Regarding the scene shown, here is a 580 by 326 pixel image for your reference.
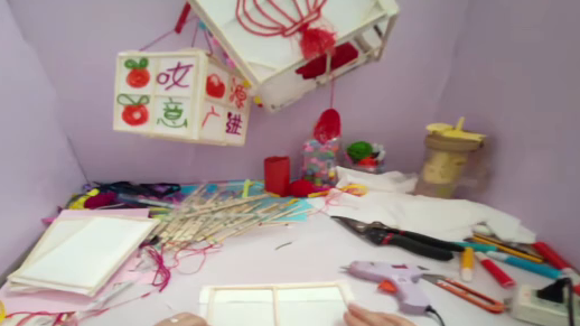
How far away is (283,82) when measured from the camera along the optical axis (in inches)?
26.96

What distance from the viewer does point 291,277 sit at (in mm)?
458

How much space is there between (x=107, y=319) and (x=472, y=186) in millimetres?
643

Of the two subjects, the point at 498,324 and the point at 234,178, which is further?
the point at 234,178

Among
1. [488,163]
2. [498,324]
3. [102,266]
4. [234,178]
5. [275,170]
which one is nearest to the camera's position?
[498,324]

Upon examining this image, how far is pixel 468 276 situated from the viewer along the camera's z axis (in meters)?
0.468

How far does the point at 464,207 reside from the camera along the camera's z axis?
0.622 m

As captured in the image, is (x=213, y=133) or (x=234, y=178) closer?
(x=213, y=133)

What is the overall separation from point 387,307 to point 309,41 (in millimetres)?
436

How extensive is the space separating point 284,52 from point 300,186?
1.150 ft

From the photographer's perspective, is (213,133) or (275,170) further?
(275,170)

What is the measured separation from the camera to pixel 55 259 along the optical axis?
43.6 cm

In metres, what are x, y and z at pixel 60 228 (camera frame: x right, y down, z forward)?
(-0.375, 0.137, 0.523)

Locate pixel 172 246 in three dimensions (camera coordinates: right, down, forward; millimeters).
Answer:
(-188, 175, 527)

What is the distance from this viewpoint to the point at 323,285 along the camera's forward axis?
0.435 m

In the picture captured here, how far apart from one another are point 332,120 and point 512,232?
1.195 ft

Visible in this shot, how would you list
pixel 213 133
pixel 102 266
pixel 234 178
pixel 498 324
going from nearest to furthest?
pixel 498 324 < pixel 102 266 < pixel 213 133 < pixel 234 178

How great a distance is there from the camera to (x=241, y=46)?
50.1 centimetres

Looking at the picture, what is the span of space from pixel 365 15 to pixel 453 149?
319 mm

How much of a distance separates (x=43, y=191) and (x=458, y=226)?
0.718 m

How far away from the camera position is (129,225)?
1.735ft

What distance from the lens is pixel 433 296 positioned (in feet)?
1.372

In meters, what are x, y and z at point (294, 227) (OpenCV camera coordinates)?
(0.008, 0.150, 0.601)
